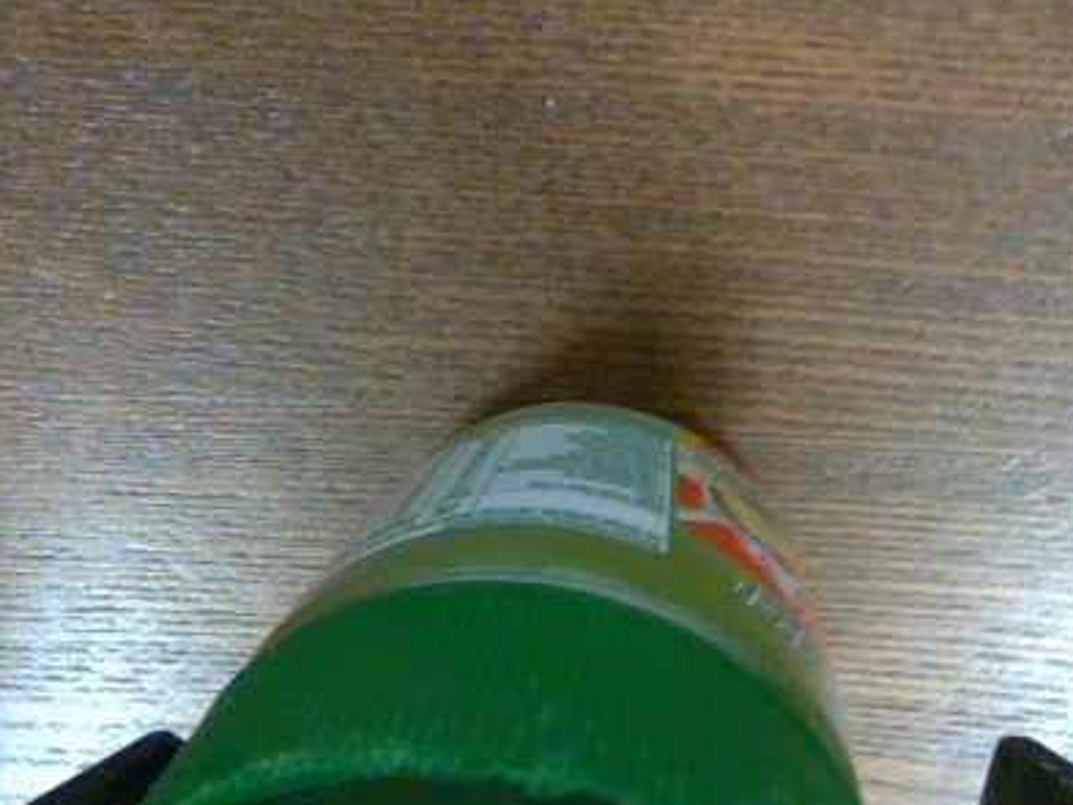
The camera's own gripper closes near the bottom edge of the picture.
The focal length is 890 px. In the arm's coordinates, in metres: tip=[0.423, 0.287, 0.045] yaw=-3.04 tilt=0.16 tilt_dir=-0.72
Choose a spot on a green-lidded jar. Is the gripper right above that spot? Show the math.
Green-lidded jar: at (510, 762)
Spot straight below the gripper: (615, 573)
Error right in the image ~ 0.000 m
Error up in the image ~ 0.025 m (measured parallel to the ground, though from here the point appears below the landing spot)
Image right, in the arm's axes = (cos(yaw), sin(yaw)) = (cos(-3.04), sin(-3.04)) = (-0.995, -0.101)
Image up, in the arm's axes = (-sin(yaw), cos(yaw)) = (0.101, -0.995)
Move = error right * image right + error up * image up = 0.000 * (-0.995, -0.101) + 0.025 * (0.101, -0.995) = (0.003, -0.025) m
Target = tip + move = (0.423, 0.287) + (0.003, -0.025) = (0.426, 0.262) m
Distance to move = sqrt(0.003**2 + (-0.025)**2) = 0.025 m
Lined up (within 0.02 m)? 0.025 >= 0.02, so no
